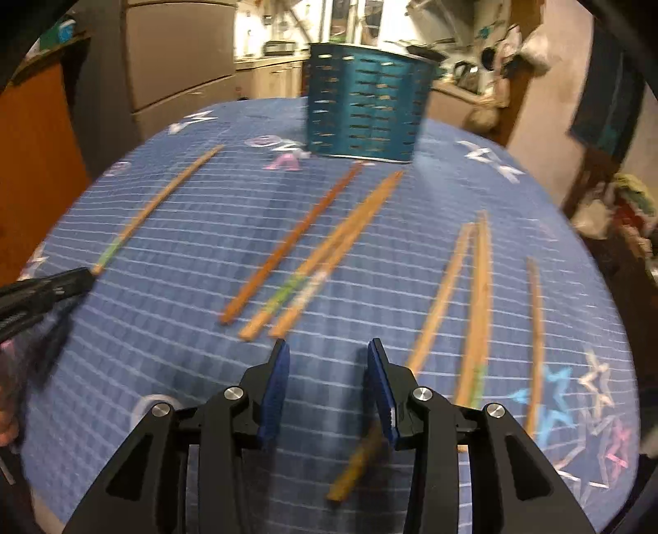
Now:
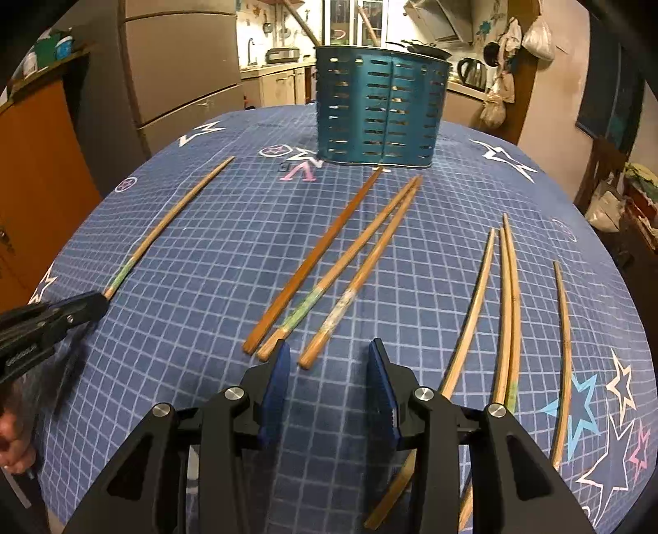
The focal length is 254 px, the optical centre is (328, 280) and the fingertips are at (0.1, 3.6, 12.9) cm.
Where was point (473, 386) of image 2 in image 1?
[439, 367]
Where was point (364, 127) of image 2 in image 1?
[350, 122]
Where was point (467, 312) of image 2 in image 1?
[435, 297]
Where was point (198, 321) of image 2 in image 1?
[181, 296]
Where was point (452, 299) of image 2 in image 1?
[421, 284]
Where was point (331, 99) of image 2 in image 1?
[319, 94]
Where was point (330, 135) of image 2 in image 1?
[317, 128]
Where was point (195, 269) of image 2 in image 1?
[180, 248]
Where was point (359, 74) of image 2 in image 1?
[348, 71]
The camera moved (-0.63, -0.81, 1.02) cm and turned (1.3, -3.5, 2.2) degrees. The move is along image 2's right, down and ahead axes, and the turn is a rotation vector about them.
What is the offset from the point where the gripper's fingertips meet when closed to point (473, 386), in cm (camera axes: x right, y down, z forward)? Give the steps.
Match in image 1: (439, 367)
Lens distortion: too large to triangulate
Depth by eye ≈ 11.2 cm
Right of the camera ≈ 7.9 cm
Down from the camera ≈ 5.8 cm
Offset = (right, down, depth) - fingertips = (7.9, 5.8, 11.2) - (0.1, 3.6, 12.9) = (7.8, 2.2, -1.7) cm
Is that point where the fingertips would close? no
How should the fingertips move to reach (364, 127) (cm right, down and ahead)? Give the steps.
Match in image 1: (350, 122)
Lens distortion: too large to triangulate
Depth by eye ≈ 23.2 cm
Right of the camera ≈ 3.8 cm
Down from the camera ≈ -16.1 cm
Offset = (right, down, depth) - fingertips = (3.8, -16.1, 23.2) - (0.1, 3.6, 12.9) = (3.7, -19.7, 10.3) cm
Is that point where the fingertips would close? no
